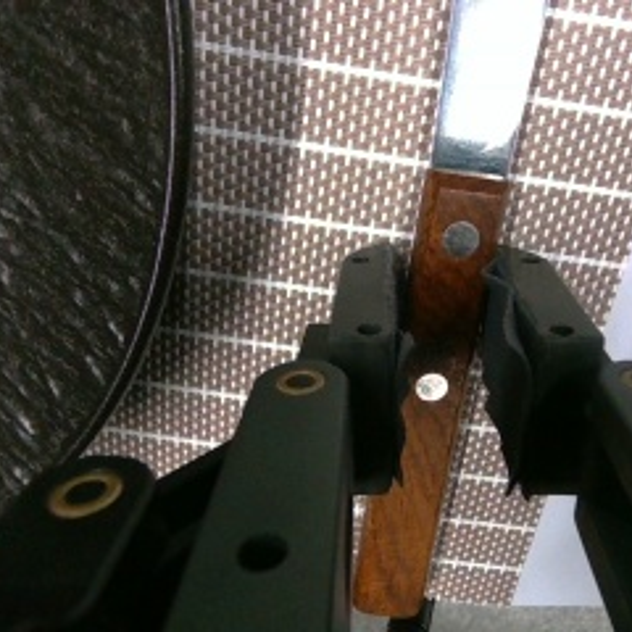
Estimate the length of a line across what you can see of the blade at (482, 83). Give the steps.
Real span ≈ 1.3 cm
Edges: (443, 78), (526, 89)
Apparent span = √((526 − 443)² + (89 − 78)²) = 84 px
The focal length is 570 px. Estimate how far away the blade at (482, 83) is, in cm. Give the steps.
Distance = focal length × real span ÷ apparent span = 570 × 1.3 ÷ 84 = 8.8 cm
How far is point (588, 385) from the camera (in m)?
0.08
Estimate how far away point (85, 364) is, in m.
0.09
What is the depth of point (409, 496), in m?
0.11
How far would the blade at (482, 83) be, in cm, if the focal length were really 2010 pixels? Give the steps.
Distance = focal length × real span ÷ apparent span = 2010 × 1.3 ÷ 84 = 31.1 cm
